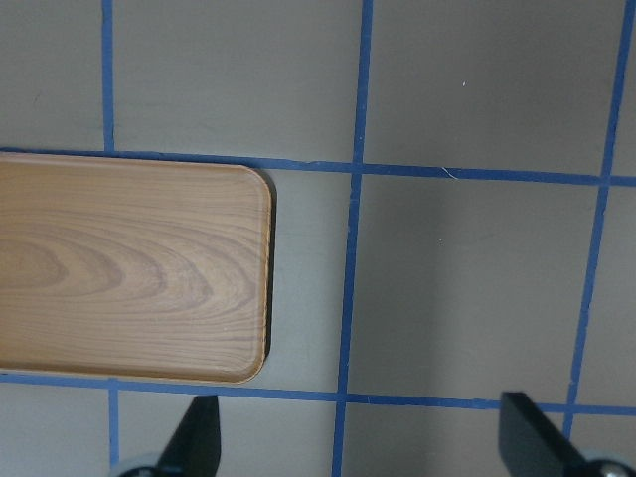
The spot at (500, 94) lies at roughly 18 inches from the camera.
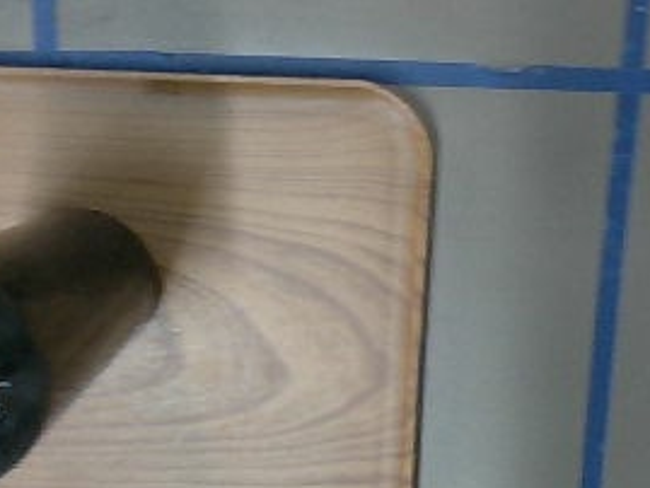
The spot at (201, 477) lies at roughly 20 inches from the camera.
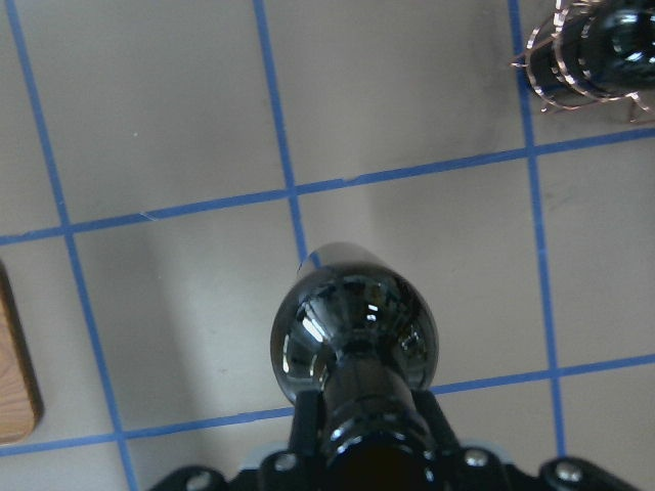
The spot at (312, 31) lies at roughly 18 inches from the camera.
